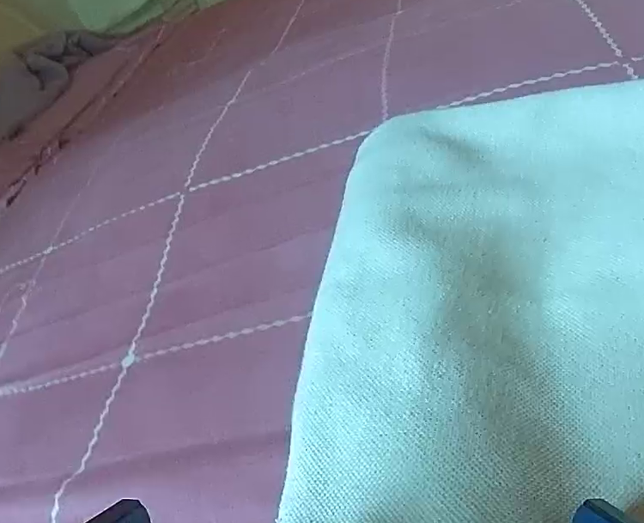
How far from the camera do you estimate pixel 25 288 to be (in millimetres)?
496

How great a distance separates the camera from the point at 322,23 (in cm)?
72.8

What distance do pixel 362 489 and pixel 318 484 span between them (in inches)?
0.62

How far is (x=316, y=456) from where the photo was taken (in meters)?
0.184

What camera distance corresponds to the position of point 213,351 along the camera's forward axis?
1.056 ft

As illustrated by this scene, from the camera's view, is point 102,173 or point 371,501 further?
point 102,173

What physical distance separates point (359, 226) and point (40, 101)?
0.959m

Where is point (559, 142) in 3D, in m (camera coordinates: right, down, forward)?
(0.100, -0.053, 0.259)

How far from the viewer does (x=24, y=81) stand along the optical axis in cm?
106.5

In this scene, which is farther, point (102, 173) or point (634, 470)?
point (102, 173)

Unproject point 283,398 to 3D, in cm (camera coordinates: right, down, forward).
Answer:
(-1.7, 5.8, 27.2)

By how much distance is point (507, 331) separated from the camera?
19.6 cm

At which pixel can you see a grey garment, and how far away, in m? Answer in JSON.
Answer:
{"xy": [38, 81], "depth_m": 1.065}

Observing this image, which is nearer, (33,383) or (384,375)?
(384,375)

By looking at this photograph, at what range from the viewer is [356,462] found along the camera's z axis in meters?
0.173

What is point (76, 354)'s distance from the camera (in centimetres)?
38.5

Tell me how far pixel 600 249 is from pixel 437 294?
59 mm

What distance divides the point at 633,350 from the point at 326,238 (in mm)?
204
